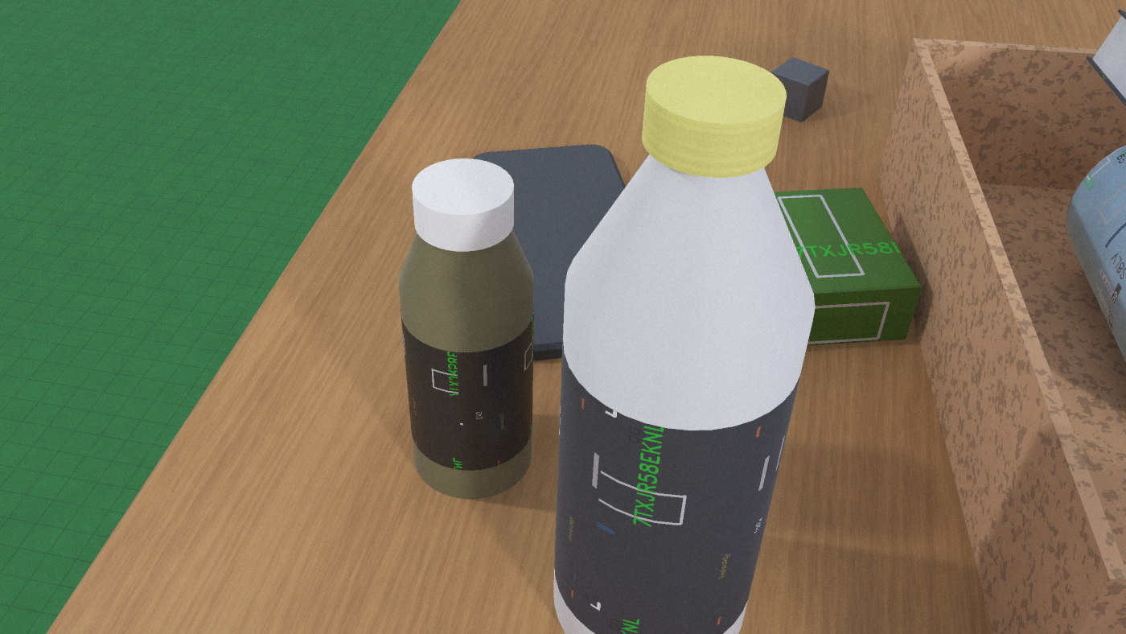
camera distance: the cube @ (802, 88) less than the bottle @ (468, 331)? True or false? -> False.
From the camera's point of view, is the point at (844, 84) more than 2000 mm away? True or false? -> False.
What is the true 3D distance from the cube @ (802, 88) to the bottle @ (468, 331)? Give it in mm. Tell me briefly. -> Roughly 315 mm.
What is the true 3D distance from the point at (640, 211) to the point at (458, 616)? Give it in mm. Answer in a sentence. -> I'd say 162 mm.
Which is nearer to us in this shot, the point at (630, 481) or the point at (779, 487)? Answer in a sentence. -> The point at (630, 481) is the nearer one.
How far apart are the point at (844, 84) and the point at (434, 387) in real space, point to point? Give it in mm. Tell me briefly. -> Just about 373 mm.
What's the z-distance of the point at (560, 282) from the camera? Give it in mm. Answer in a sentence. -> It's roughly 460 mm from the lens.
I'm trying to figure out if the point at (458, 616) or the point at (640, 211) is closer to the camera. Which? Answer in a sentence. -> The point at (640, 211) sits closer.
